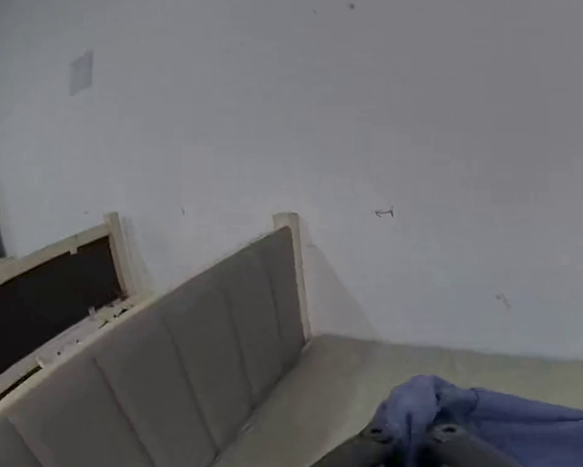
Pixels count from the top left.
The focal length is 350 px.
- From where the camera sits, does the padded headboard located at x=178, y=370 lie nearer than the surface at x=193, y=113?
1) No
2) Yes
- 2) Yes
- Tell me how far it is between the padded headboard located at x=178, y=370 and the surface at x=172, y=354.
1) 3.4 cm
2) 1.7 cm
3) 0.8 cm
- 1) 3.4 cm
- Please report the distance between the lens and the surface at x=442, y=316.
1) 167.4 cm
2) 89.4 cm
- 2) 89.4 cm
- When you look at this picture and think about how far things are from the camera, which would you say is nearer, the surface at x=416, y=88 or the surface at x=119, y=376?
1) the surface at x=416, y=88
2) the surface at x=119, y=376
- 2) the surface at x=119, y=376
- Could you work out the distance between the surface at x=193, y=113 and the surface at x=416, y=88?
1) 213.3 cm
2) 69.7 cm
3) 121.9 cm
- 2) 69.7 cm
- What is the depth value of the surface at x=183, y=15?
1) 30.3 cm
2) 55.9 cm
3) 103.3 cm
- 3) 103.3 cm
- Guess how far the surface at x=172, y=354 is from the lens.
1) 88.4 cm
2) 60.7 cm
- 2) 60.7 cm
